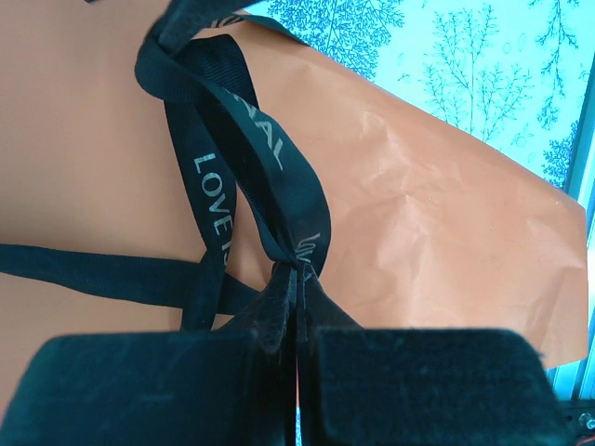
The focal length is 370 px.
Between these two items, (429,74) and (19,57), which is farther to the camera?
(429,74)

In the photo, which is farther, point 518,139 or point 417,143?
point 518,139

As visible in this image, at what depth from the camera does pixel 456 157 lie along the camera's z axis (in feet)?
0.702

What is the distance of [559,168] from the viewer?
0.261 metres

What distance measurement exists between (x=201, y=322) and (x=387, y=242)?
0.391 feet

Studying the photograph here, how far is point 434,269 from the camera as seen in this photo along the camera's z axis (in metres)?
0.218

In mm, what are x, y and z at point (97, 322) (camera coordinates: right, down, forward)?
(-121, 61, 222)

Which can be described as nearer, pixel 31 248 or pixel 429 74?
pixel 31 248

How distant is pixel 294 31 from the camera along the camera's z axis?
0.209m

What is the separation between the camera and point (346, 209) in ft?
0.710

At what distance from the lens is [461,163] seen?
0.703 feet

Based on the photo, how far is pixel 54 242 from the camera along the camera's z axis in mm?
208

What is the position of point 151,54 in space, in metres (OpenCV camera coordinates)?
(-0.041, -0.049, 0.103)

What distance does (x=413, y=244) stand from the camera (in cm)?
21.6

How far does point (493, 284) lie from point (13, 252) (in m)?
0.280

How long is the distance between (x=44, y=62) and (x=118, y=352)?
21.8cm

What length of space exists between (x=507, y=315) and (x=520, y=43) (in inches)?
6.96

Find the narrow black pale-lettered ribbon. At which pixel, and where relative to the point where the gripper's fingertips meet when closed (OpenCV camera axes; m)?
(279, 177), offset (-0.006, -0.035, -0.024)
